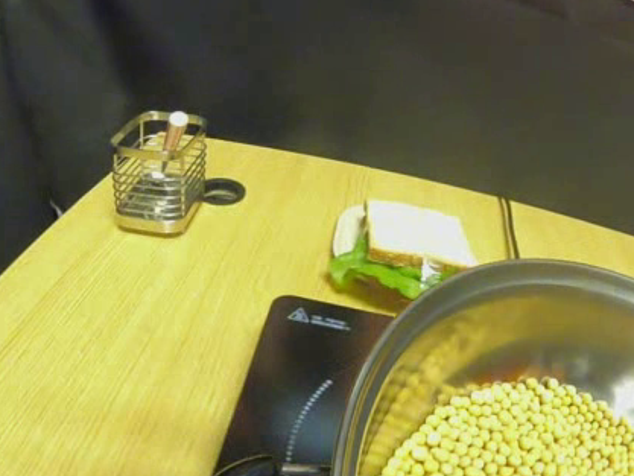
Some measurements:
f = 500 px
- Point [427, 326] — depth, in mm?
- Roughly 208 mm from the viewpoint.
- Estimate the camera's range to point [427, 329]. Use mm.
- Roughly 208 mm.
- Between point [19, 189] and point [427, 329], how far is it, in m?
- About 0.718 m apart.
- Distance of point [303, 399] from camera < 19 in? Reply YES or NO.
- YES
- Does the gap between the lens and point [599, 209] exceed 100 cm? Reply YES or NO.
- NO
